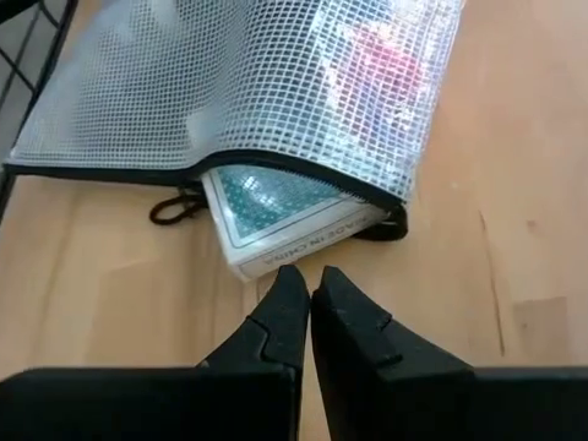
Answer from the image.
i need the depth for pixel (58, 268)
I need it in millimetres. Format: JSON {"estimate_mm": 230}
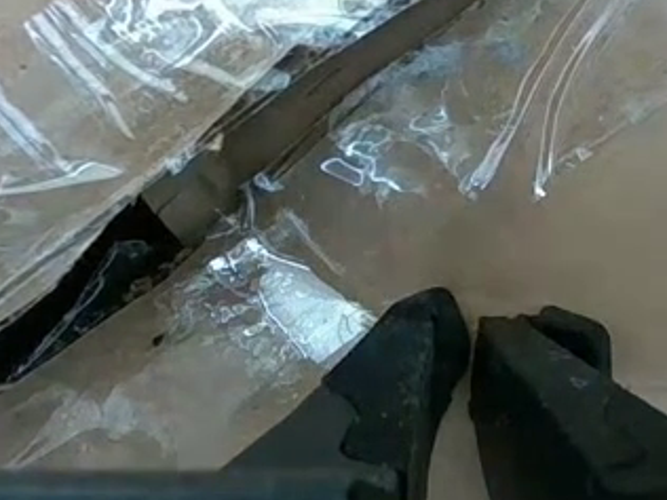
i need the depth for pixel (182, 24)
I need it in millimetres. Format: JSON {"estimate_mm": 98}
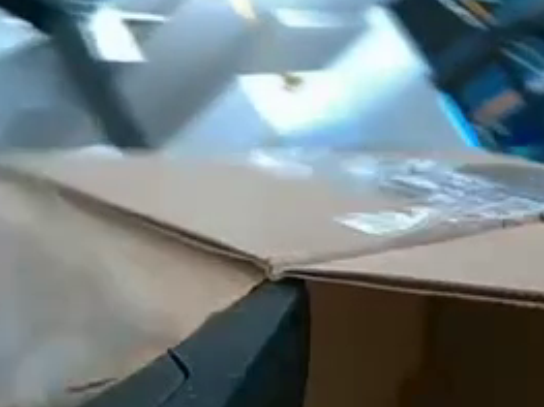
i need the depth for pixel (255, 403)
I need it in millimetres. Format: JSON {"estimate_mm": 73}
